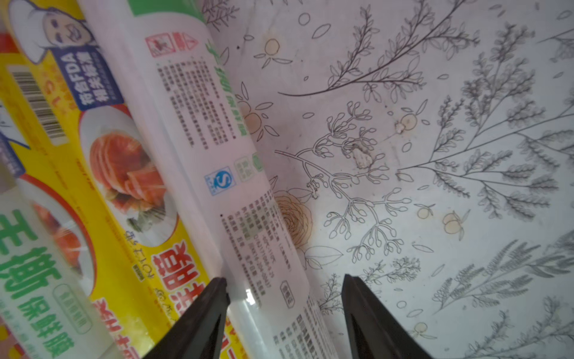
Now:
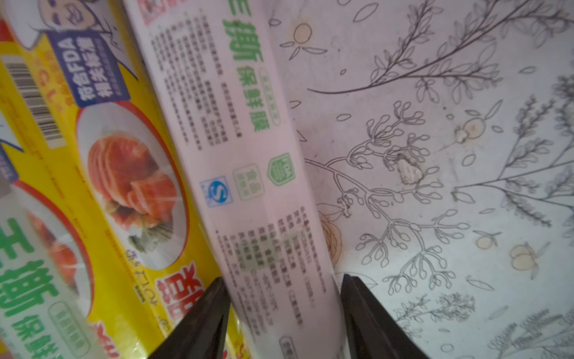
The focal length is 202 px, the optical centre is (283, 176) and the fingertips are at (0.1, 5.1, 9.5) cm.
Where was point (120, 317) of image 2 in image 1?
[121, 294]
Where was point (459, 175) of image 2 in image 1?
[400, 159]
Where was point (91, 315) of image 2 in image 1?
[93, 293]
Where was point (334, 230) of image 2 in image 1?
[305, 210]
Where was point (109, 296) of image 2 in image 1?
[111, 275]
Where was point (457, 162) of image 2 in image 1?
[398, 149]
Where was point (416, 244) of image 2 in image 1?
[371, 218]
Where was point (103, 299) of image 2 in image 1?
[105, 278]
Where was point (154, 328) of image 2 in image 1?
[152, 303]
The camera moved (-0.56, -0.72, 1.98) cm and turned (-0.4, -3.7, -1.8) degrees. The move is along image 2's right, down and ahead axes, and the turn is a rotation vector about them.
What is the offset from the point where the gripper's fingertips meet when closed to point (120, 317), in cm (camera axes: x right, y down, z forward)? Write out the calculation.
Match in image 1: (121, 294)
Lens distortion: small
With the camera's turn undone = (121, 294) rotated by (0.4, 3.7, 1.8) degrees = (139, 282)
Disparity in y = 282 - 317 = -35 px
Pixels from centre = 282 - 176 = 106 px
Depth = (focal length * move down - pixels from centre * move ahead) / disparity = (202 * (-0.72) - 106 * 1.98) / (-35) = (-145.44 - 209.88) / (-35) = -355.32 / (-35) = 10.2 cm
Right of the camera ~ -8.3 cm
Down from the camera ~ 6.7 cm
Offset = (right, down, depth) - fingertips = (-8.3, 6.7, 10.2) - (0.1, 5.1, 9.5) = (-8.4, 1.6, 0.7) cm
Would the fingertips close on that exact spot? no
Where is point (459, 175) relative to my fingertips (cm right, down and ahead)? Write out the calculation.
Match in image 1: (400, 159)
Lens distortion: small
With the camera's turn undone = (400, 159) rotated by (0.4, 3.7, 1.8) degrees = (419, 161)
Disparity in x = 419 - 459 = -40 px
Pixels from centre = 419 - 283 = 136 px
Depth = (focal length * move right - pixels from centre * move ahead) / disparity = (202 * (-0.56) - 136 * 1.98) / (-40) = (-113.12 - 269.28) / (-40) = -382.4 / (-40) = 9.6 cm
Right of the camera = (x - centre x) * depth / focal length = (459 - 283) * 9.6 / 202 = 8.4 cm
Down from the camera = (y - centre y) * depth / focal length = (175 - 176) * 9.6 / 202 = 0.0 cm
Offset = (right, down, depth) - fingertips = (8.4, 0.0, 9.6) - (0.1, 5.1, 9.5) = (8.3, -5.1, 0.1) cm
Would the fingertips close on that exact spot? no
